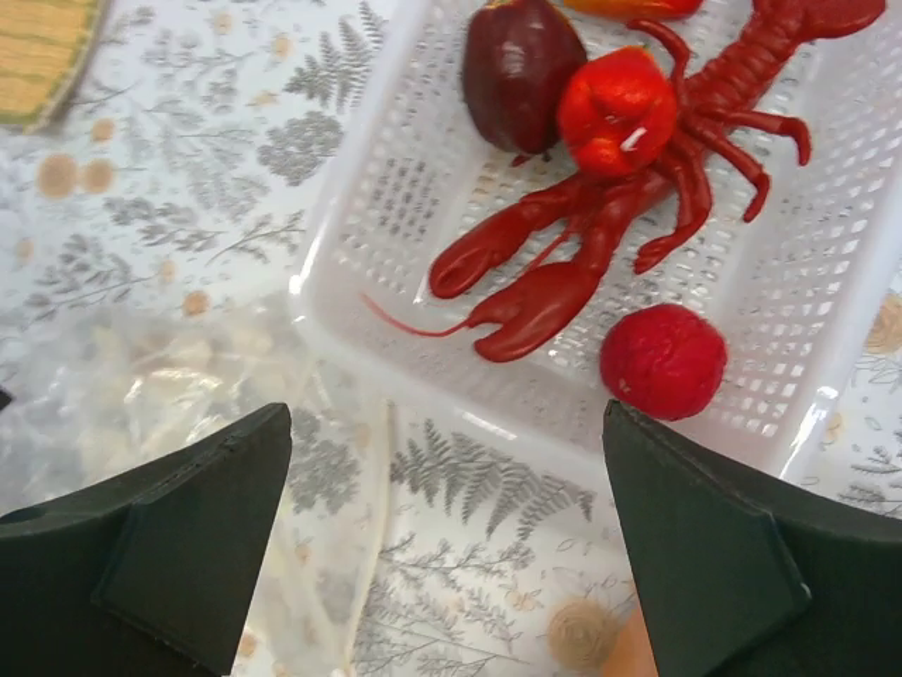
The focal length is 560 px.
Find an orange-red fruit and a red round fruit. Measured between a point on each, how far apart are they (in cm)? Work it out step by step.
Orange-red fruit: at (618, 109), depth ≈ 27.1 cm
Red round fruit: at (663, 353), depth ≈ 28.5 cm
Offset across the image ≈ 12.3 cm
Depth offset = 28.5 − 27.1 = 1.4 cm
Distance = √(offset across the image² + depth offset²) = √(12.3² + 1.4²) = 12.4 cm
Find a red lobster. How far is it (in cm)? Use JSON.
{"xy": [719, 98], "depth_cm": 31.4}
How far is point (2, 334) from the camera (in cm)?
45.4
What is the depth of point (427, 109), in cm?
33.3
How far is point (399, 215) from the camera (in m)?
0.349
